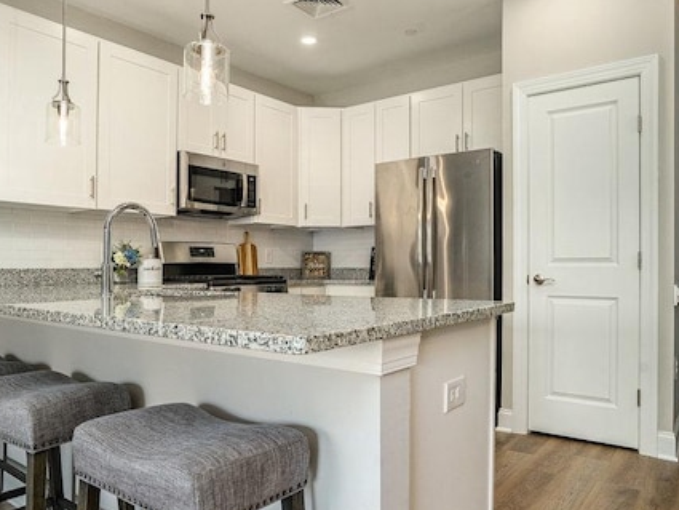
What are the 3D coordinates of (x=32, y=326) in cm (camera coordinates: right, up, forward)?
(-127, -30, 217)

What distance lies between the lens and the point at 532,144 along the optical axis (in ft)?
10.7

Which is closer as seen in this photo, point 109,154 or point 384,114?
point 109,154

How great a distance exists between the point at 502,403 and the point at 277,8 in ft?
9.49

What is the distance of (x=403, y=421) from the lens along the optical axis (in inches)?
48.7

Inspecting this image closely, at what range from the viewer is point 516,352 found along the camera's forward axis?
10.8 feet

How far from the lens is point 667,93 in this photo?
2.89m

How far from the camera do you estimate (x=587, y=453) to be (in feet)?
9.61

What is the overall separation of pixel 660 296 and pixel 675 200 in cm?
52

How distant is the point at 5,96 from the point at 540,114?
9.64 feet

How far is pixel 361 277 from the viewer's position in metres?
4.82

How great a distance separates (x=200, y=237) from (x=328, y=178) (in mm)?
1192

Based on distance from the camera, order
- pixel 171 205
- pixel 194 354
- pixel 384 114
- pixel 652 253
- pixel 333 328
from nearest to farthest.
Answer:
pixel 333 328 → pixel 194 354 → pixel 652 253 → pixel 171 205 → pixel 384 114

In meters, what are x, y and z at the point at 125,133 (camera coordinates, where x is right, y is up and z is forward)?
(-1.32, 0.75, 3.28)

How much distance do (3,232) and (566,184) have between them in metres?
3.21

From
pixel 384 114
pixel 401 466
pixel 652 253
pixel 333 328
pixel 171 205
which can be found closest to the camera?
pixel 333 328

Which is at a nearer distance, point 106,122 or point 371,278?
point 106,122

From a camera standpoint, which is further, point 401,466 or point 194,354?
point 194,354

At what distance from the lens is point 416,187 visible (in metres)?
3.62

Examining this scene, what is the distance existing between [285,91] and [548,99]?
2.56 m

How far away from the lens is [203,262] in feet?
13.5

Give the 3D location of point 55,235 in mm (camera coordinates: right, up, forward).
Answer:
(-1747, 118, 3241)

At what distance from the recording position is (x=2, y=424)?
58.4 inches
